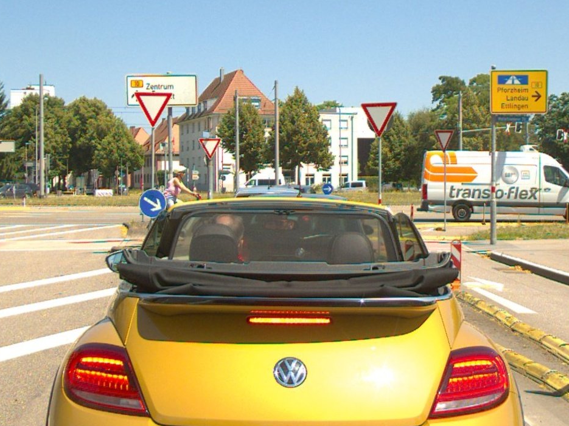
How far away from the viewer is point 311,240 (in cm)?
463

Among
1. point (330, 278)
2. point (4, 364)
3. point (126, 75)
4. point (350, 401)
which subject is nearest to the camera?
point (350, 401)

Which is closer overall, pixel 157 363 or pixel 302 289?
pixel 157 363

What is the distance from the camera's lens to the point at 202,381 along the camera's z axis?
3.31 m

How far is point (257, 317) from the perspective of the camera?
3457mm

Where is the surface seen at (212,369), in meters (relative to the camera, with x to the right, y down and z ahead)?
(-0.24, 0.50, 3.28)

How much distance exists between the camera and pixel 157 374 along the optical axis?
3.36 meters

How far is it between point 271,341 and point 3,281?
536 inches

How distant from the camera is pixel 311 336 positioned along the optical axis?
11.2 feet

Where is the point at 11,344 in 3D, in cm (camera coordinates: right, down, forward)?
(-263, 120, 952)

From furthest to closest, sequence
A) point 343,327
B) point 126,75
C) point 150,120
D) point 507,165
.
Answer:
1. point 507,165
2. point 126,75
3. point 150,120
4. point 343,327

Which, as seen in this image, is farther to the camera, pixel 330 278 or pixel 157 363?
pixel 330 278

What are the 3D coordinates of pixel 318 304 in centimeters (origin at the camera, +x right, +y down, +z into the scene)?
(12, 30, 342)

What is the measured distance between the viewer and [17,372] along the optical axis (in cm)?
808

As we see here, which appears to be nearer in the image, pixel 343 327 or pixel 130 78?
pixel 343 327

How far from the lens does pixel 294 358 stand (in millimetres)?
3300

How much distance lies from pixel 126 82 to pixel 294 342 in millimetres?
22566

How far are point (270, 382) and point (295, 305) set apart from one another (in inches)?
11.7

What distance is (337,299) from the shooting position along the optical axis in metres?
3.60

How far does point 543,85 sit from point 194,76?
9.13 metres

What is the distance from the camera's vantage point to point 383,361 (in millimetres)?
3393

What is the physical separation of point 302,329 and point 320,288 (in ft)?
0.64

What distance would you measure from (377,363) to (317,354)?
20 cm
